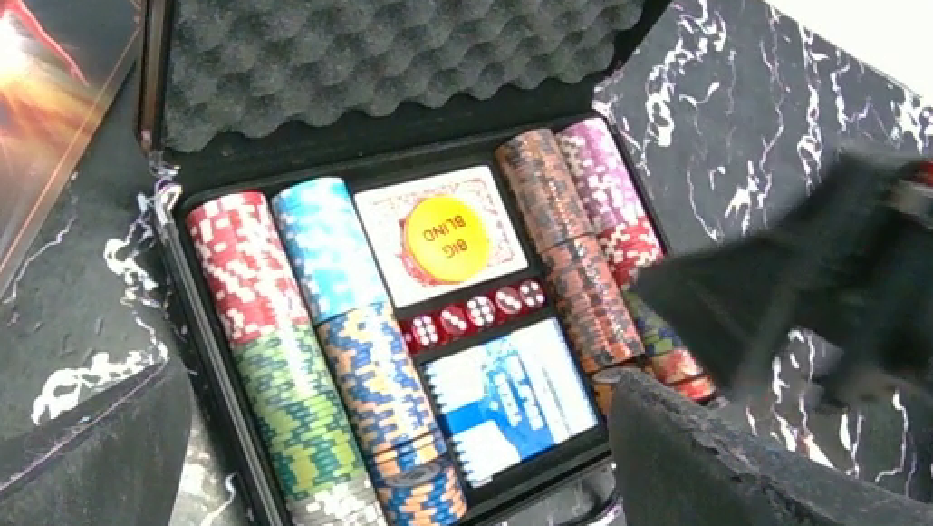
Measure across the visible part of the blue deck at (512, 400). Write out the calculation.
Physical size ≈ 6.6 cm
Opposite edges: (487, 341), (536, 456)
Size in the image = √((536 - 487)² + (456 - 341)²) = 125 px
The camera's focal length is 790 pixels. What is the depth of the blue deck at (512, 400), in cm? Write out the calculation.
Distance from the camera = focal length · physical size / size in the image = 790 · 6.6 / 125 = 41.7 cm
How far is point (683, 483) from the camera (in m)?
0.110
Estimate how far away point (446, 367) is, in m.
0.407
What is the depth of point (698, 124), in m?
0.592
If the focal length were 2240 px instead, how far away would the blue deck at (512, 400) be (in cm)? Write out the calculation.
Distance from the camera = focal length · physical size / size in the image = 2240 · 6.6 / 125 = 118.3 cm
